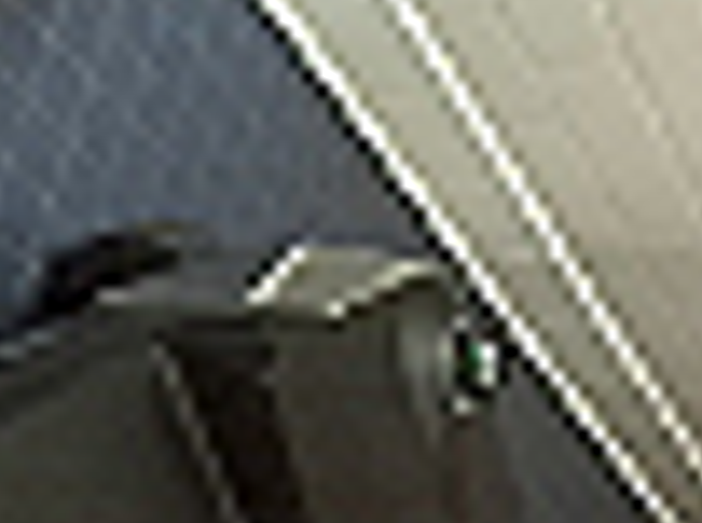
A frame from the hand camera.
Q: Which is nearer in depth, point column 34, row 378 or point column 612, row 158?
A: point column 34, row 378
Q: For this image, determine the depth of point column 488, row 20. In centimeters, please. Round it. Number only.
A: 117
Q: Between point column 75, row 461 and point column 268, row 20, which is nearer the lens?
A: point column 75, row 461
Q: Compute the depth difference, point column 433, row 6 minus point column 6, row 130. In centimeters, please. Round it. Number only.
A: 34
